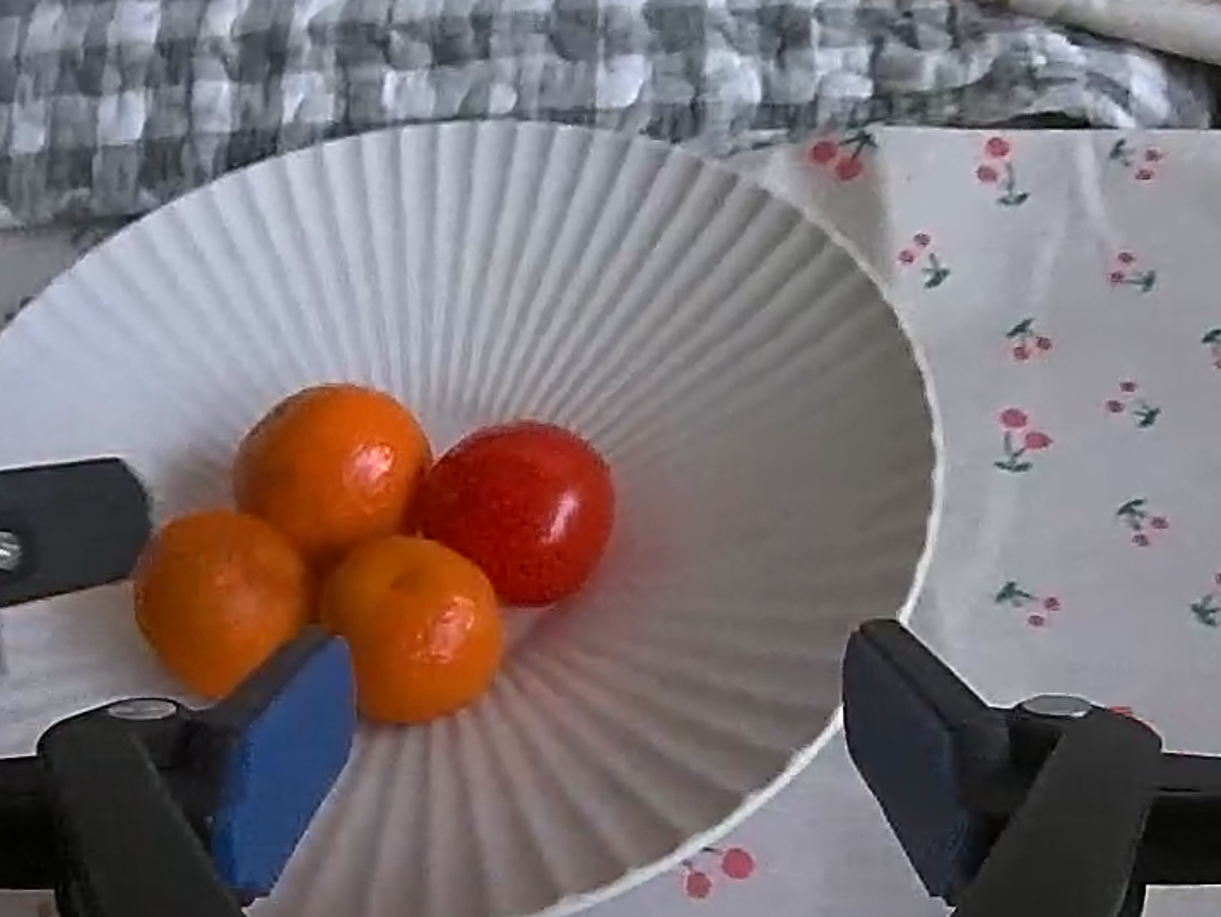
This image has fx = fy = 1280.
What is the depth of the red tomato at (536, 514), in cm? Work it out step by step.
Real size ≈ 3.7 cm
Opposite edges: (450, 448), (599, 563)
Size in pixels = √((599 - 450)² + (563 - 448)²) = 188 px
Distance = focal length × real size / size in pixels = 1280 × 3.7 / 188 = 25.2 cm
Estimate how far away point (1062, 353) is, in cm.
29.4
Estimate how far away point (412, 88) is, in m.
0.357
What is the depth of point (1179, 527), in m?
0.253
